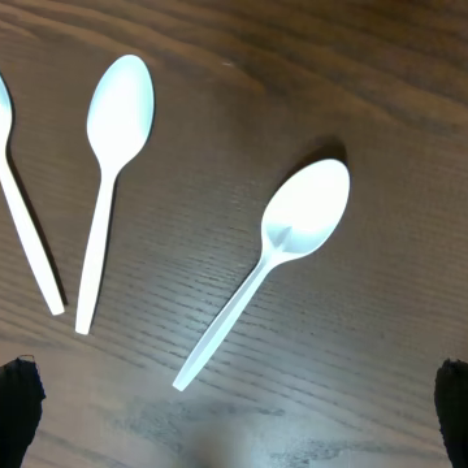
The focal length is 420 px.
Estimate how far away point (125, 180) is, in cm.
24.8
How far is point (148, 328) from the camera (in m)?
0.262
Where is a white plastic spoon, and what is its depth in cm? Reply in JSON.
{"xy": [306, 207], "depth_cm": 22.8}
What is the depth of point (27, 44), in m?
0.242
